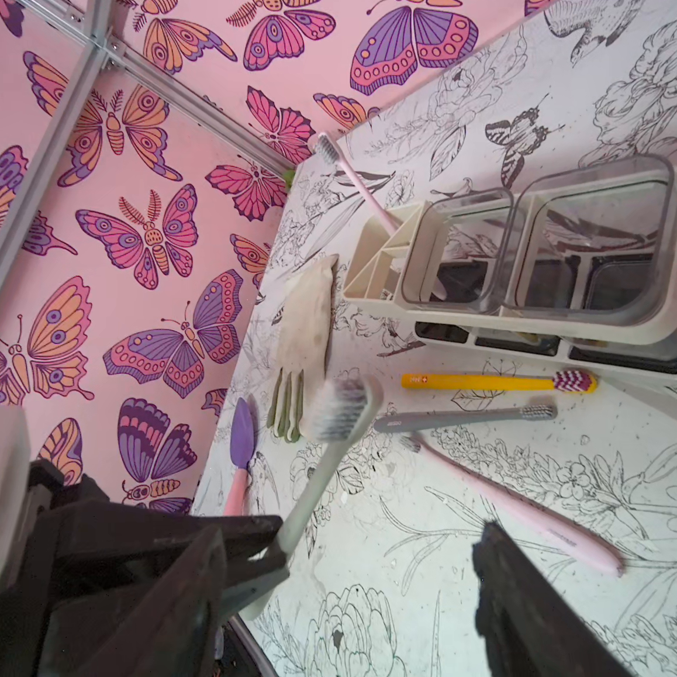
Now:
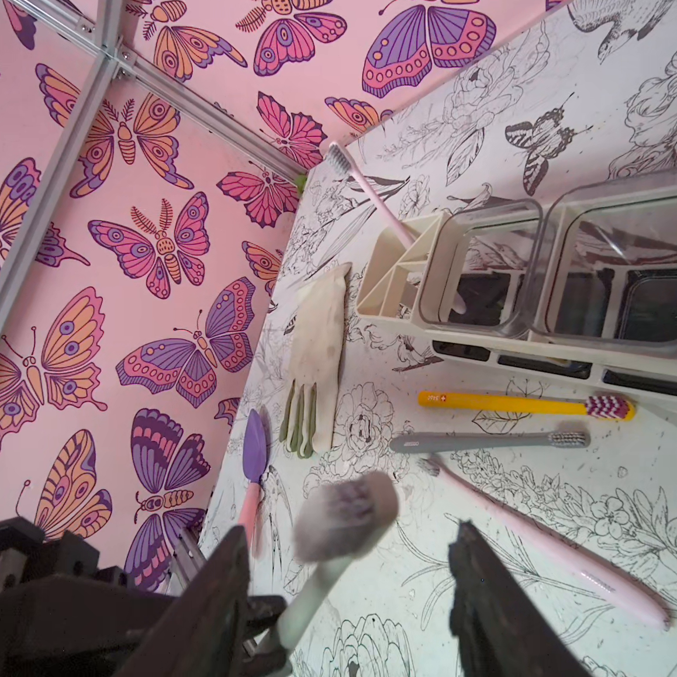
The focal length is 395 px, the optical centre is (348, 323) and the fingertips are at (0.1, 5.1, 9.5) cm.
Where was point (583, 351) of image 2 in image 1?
[548, 323]
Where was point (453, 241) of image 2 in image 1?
[434, 229]
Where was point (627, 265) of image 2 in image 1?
[592, 252]
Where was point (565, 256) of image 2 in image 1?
[534, 241]
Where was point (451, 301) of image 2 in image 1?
[431, 285]
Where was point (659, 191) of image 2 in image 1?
[614, 180]
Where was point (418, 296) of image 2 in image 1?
[401, 278]
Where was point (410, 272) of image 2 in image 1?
[394, 259]
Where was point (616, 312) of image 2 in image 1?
[581, 295]
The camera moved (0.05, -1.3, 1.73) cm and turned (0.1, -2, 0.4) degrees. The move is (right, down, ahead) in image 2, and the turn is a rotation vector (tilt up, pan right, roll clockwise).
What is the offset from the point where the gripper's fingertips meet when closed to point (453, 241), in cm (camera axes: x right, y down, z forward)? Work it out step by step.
In image 1: (434, 229)
Lens distortion: small, but non-square pixels can throw off triangulation
Estimated depth ≈ 28.0 cm
Right of the camera ≈ 7.5 cm
Down from the camera ≈ -5.4 cm
From the fingertips = (right, down, depth) - fingertips = (7.5, -5.4, 28.0) - (0.1, 5.1, 9.5) = (7.4, -10.5, 18.5) cm
Is that point where the fingertips would close? no
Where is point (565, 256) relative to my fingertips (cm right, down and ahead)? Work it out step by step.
In image 1: (534, 241)
Lens distortion: small
Corrected for the turn = (534, 241) rotated by (-0.1, 2, -0.4) degrees = (550, 239)
Shift in y = 239 - 256 = -17 px
Pixels from centre = 239 - 323 = -84 px
Depth = (focal length · move down - pixels from centre · move ahead) / shift = (395 · (-1.3) - (-84) · 1.73) / (-17) = (-513.5 - (-145.32)) / (-17) = -368.18 / (-17) = 21.7 cm
Right of the camera ≈ 11.9 cm
Down from the camera ≈ -3.4 cm
From the fingertips = (right, down, depth) - fingertips = (11.9, -3.4, 21.7) - (0.1, 5.1, 9.5) = (11.8, -8.5, 12.2) cm
Is that point where the fingertips would close? no
